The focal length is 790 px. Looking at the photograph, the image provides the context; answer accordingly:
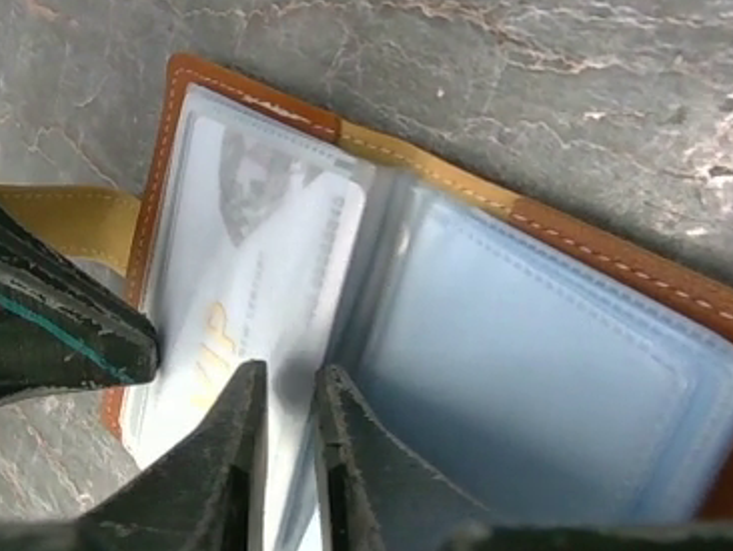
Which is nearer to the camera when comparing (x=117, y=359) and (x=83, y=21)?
(x=117, y=359)

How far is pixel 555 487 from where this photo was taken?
12.1 cm

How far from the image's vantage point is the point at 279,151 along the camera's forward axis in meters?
0.154

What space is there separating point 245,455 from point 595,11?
0.280 feet

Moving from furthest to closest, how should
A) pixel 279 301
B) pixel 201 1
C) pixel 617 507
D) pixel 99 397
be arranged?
pixel 99 397 → pixel 201 1 → pixel 279 301 → pixel 617 507

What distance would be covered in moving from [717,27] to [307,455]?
0.337 ft

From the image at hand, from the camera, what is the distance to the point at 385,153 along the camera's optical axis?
0.484 ft

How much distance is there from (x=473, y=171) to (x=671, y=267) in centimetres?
3.9

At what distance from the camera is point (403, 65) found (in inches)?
5.83

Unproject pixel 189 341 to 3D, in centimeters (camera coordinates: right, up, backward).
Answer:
(-4.1, -1.5, -17.7)

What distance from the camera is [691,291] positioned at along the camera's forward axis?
0.112 m

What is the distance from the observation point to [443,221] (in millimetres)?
136

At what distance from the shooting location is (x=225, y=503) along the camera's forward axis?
0.270 feet

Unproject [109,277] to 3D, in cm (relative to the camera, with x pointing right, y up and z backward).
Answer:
(-7.2, -0.1, -21.3)

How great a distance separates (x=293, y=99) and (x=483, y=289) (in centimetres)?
5.9

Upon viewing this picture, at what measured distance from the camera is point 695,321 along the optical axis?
111 mm

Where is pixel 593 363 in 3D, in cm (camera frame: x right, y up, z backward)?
(3.3, -1.3, -11.7)

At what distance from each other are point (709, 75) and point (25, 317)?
0.134 metres

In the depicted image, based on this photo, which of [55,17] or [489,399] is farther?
[55,17]

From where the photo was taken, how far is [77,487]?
22.8 centimetres

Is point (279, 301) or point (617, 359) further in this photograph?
point (279, 301)

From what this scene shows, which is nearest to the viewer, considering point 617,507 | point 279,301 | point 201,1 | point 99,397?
point 617,507

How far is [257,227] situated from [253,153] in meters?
0.015
